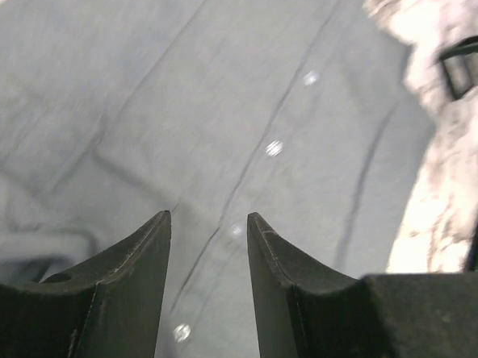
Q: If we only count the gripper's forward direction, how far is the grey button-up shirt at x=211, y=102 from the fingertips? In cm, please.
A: About 14.1 centimetres.
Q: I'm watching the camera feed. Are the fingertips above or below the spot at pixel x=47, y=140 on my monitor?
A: Below.
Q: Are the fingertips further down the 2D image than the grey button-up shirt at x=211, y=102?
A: Yes.
